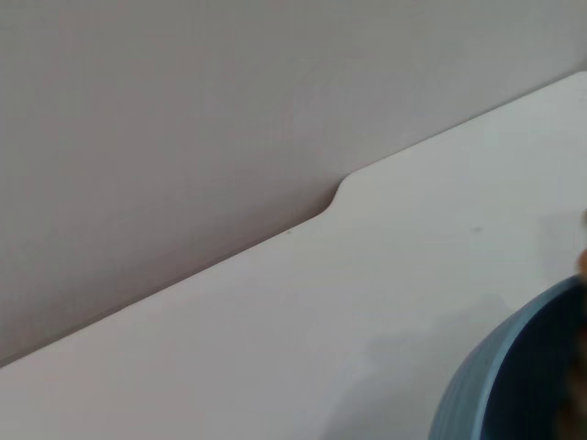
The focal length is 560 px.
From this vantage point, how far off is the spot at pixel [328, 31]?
About 13.2 inches.
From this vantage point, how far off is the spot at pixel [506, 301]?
About 14.2 inches.
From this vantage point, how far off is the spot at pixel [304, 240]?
About 15.1 inches.
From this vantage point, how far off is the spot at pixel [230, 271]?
About 14.1 inches.
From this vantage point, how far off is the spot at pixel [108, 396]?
About 11.3 inches.
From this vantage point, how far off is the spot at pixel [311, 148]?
About 15.4 inches.
